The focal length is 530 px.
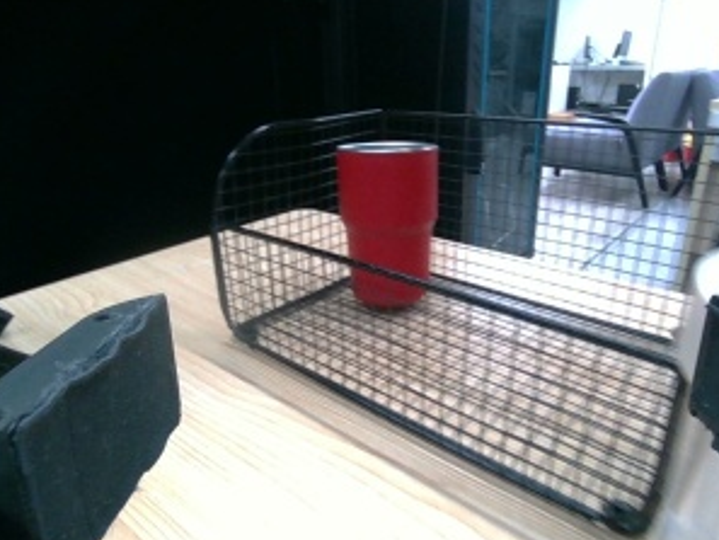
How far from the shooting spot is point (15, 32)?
3.407 ft

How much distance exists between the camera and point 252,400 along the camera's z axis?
35.7cm

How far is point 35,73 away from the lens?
1.08m

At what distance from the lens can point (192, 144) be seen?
1358 millimetres

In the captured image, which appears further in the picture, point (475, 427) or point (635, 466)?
point (475, 427)

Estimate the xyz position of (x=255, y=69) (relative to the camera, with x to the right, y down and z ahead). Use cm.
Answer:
(-27.9, -54.3, 144.5)

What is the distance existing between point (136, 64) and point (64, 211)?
0.37 metres

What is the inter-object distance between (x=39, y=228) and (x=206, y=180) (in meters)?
0.41

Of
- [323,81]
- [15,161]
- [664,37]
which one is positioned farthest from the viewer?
[664,37]

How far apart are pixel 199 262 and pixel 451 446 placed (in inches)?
15.78

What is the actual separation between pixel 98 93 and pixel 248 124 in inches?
15.59

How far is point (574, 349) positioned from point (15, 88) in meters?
1.14

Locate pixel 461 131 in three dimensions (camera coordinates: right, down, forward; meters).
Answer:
(0.302, -0.407, 1.546)

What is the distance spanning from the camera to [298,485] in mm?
282

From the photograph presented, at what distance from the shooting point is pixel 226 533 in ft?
0.84

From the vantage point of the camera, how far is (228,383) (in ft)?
1.24

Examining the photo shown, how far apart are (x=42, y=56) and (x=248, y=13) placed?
1.712ft

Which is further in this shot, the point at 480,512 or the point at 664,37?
the point at 664,37

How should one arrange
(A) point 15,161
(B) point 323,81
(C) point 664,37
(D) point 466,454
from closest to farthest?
(D) point 466,454
(A) point 15,161
(B) point 323,81
(C) point 664,37

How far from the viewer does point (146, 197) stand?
1.30 metres

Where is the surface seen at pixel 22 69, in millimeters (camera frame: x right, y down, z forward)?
(-653, -391, 1060)

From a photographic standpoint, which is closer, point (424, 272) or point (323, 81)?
point (424, 272)

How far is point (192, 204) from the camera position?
1.40 m
